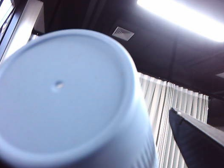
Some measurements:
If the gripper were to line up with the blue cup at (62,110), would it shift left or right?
left
